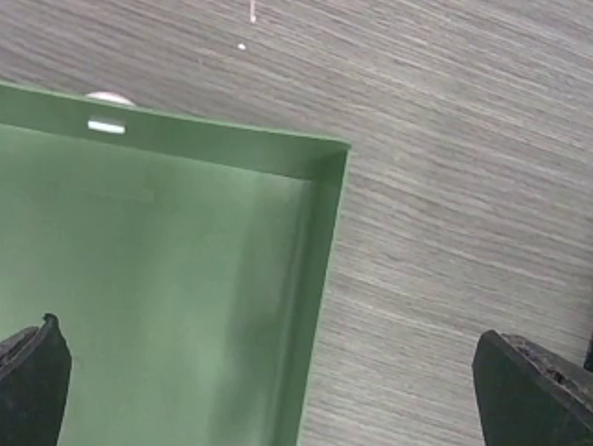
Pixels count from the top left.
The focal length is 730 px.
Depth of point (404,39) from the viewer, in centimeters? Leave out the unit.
34
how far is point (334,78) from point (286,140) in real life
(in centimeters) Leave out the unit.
8
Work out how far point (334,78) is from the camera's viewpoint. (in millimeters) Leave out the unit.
336
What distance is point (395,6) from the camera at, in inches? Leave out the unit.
14
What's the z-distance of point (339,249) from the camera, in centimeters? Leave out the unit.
33
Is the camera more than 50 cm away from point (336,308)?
No.
